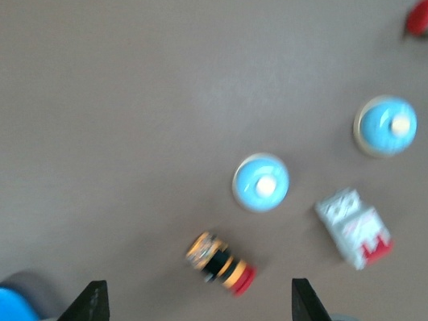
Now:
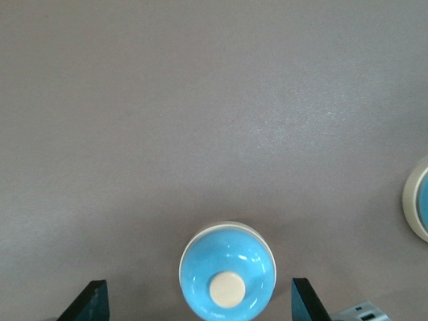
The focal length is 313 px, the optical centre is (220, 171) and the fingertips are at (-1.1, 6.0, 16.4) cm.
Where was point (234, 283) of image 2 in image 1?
[269, 183]
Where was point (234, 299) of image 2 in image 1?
[269, 191]
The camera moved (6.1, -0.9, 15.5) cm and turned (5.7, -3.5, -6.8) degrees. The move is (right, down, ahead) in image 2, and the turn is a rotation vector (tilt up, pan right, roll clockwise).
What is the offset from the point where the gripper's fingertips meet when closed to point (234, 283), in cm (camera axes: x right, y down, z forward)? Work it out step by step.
Match in image 1: (269, 183)
Lens distortion: small
Without the rotation = (269, 183) rotated by (-5.7, 3.5, 6.8) degrees = (286, 222)
Shift in y = 222 − 283 = -61 px
Pixels from centre = 222 − 171 = 51 px
Depth = (focal length × move down − pixels from centre × move ahead) / shift = (313 × (-0.9) − 51 × 15.5) / (-61) = (-281.7 − 790.5) / (-61) = -1072.2 / (-61) = 17.6 cm
Right of the camera = (x − centre x) × depth / focal length = (234 − 220) × 17.6 / 313 = 0.8 cm
Down from the camera = (y − centre y) × depth / focal length = (283 − 171) × 17.6 / 313 = 6.3 cm
From the fingertips = (right, down, depth) − fingertips = (0.8, 6.3, 17.6) − (-1.1, 6.0, 16.4) = (1.9, 0.3, 1.2) cm
Between the fingers? maybe
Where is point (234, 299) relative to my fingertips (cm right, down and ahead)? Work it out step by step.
Match in image 1: (269, 191)
Lens distortion: small
Without the rotation = (269, 191) rotated by (-5.7, 3.5, 6.8) degrees = (285, 230)
Shift in y = 230 − 299 = -69 px
Pixels from centre = 230 − 171 = 59 px
Depth = (focal length × move down − pixels from centre × move ahead) / shift = (313 × (-0.9) − 59 × 15.5) / (-69) = (-281.7 − 914.5) / (-69) = -1196.2 / (-69) = 17.3 cm
Right of the camera = (x − centre x) × depth / focal length = (234 − 220) × 17.3 / 313 = 0.8 cm
Down from the camera = (y − centre y) × depth / focal length = (299 − 171) × 17.3 / 313 = 7.1 cm
From the fingertips = (right, down, depth) − fingertips = (0.8, 7.1, 17.3) − (-1.1, 6.0, 16.4) = (1.9, 1.1, 0.9) cm
Between the fingers? maybe
